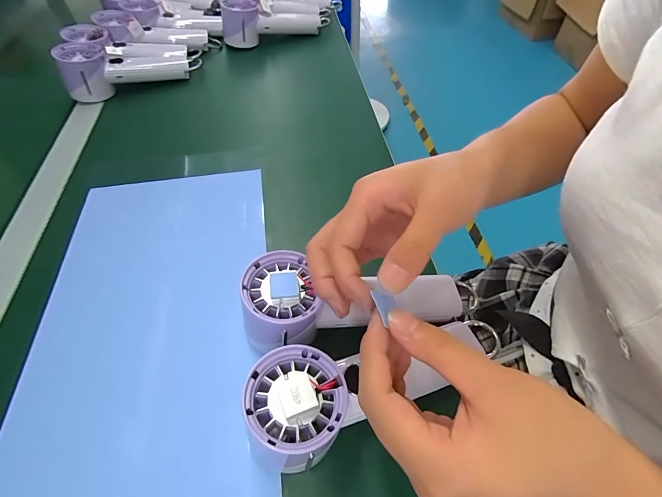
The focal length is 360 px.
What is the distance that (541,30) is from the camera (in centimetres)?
206.6

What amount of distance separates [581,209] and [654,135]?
0.05m

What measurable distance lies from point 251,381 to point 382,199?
5.38 inches

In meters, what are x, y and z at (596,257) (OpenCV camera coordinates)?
(0.158, 0.005, 0.212)

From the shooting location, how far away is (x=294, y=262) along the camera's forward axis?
0.28 m

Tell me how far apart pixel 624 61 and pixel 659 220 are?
0.14 m

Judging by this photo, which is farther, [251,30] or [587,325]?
[251,30]

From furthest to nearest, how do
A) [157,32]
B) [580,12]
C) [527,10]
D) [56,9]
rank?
1. [527,10]
2. [580,12]
3. [56,9]
4. [157,32]

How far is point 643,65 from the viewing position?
7.49 inches

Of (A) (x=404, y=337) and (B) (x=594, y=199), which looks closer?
(A) (x=404, y=337)

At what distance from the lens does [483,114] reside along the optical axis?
2.27 m

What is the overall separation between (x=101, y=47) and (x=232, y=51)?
0.21m

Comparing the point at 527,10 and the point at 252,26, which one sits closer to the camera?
the point at 252,26

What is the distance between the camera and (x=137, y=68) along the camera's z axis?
538 mm

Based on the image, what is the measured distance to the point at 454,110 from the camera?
87.88 inches

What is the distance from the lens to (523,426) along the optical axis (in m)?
0.15

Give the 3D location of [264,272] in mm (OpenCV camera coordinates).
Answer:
(-52, 19, 277)

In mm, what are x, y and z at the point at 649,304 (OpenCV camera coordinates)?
(162, 29, 181)

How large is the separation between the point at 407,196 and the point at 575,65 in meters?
2.44

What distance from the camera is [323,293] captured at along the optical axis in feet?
0.71

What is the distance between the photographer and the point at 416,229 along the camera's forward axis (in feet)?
0.62

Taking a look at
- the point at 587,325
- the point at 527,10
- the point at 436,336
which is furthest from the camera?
the point at 527,10

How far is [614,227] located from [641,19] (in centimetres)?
14.6
